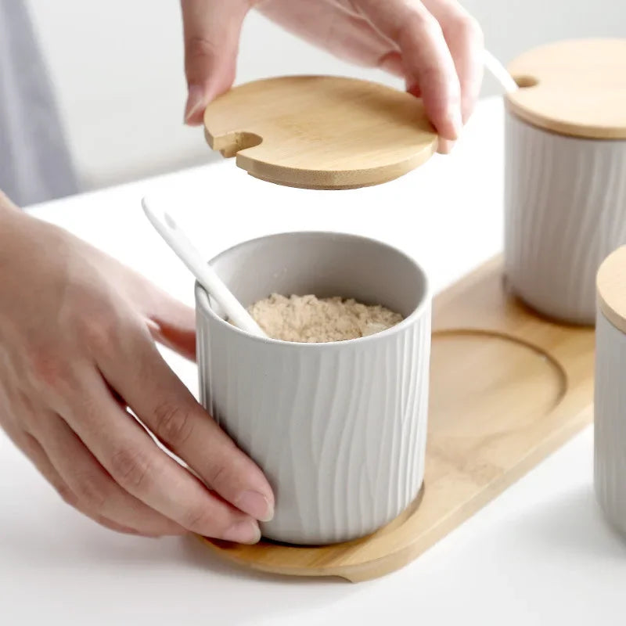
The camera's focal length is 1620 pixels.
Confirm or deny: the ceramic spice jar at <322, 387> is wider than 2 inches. Yes
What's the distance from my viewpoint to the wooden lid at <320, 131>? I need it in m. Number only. 0.562
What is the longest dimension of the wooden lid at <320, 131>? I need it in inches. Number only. 3.2
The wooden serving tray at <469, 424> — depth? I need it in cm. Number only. 63.0
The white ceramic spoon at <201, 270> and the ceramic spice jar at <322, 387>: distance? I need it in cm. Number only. 5.8
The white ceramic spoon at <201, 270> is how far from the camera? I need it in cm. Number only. 54.0
